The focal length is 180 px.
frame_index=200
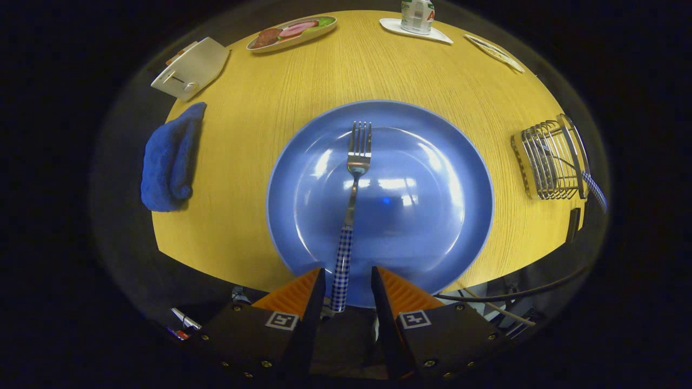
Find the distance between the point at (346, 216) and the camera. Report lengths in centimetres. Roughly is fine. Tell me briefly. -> 16 cm, roughly.
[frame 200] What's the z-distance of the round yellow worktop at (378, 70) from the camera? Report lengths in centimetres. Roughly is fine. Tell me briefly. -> It's about 17 cm away.
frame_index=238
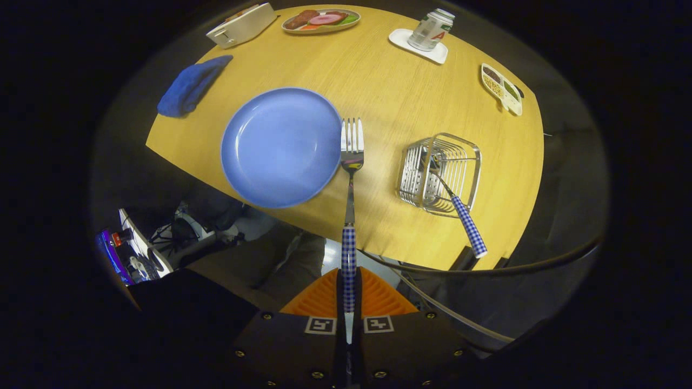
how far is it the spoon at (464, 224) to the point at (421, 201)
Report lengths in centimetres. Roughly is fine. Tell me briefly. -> It's about 6 cm.
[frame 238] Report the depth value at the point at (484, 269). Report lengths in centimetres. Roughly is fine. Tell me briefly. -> 33 cm from the camera.
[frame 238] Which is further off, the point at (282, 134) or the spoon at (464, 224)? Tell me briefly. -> The more distant is the point at (282, 134).
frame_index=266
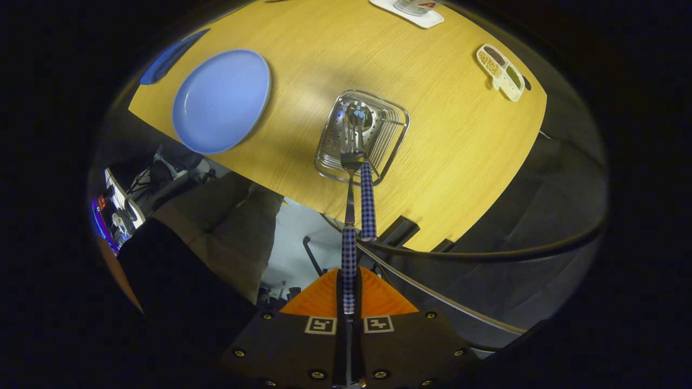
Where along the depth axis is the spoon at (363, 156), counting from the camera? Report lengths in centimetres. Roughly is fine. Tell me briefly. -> It's 17 cm away.
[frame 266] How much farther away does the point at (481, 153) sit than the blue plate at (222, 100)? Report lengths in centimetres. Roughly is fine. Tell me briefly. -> It's 9 cm farther away.
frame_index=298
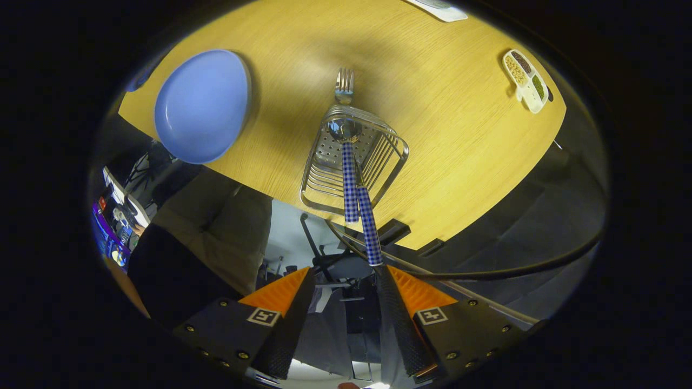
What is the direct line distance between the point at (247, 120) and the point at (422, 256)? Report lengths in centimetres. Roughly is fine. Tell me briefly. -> Estimated: 54 cm.
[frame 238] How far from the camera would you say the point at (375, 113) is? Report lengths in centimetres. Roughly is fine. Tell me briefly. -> About 26 cm from the camera.
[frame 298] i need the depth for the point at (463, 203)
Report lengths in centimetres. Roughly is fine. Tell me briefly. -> 33 cm, roughly.
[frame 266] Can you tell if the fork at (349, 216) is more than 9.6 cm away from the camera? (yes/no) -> Yes
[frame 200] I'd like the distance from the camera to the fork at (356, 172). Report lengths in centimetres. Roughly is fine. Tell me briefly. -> It's about 16 cm away.
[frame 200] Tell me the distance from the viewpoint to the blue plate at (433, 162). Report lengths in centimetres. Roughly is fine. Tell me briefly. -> About 16 cm from the camera.
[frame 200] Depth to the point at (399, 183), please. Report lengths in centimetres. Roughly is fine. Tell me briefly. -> 16 cm from the camera.
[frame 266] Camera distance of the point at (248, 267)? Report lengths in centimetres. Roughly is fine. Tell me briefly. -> The camera is 34 cm from the point at (248, 267).
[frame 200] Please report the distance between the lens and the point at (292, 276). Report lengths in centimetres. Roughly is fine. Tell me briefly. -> The camera is 18 cm from the point at (292, 276).
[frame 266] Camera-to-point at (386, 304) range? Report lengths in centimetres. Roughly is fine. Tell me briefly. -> It's 8 cm away.
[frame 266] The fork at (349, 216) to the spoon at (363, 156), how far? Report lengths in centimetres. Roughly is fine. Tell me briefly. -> My estimate is 7 cm.
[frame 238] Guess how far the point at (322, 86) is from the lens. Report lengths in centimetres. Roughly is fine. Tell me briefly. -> Roughly 24 cm.
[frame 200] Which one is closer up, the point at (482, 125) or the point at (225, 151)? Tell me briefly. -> The point at (482, 125), it seems.
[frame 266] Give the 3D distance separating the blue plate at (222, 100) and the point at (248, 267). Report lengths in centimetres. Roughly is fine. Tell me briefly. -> Straight line: 40 cm.
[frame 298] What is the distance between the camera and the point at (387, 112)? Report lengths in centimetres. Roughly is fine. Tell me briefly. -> It's roughly 20 cm from the lens.
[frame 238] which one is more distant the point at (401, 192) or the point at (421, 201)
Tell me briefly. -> The point at (401, 192).
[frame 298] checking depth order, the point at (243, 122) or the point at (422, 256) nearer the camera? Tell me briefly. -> That's the point at (243, 122).
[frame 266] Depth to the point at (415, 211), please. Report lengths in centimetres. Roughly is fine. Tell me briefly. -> Its depth is about 35 cm.
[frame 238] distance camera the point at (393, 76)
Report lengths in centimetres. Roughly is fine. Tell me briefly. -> About 24 cm.
